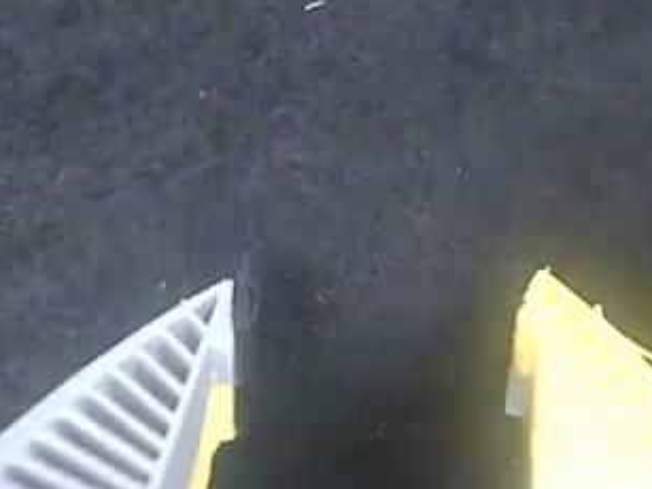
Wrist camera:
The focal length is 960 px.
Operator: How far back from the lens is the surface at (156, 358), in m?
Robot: 0.109 metres
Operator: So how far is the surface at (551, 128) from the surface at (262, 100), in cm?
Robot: 4.2 centimetres
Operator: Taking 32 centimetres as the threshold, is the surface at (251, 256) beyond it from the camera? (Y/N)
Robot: N
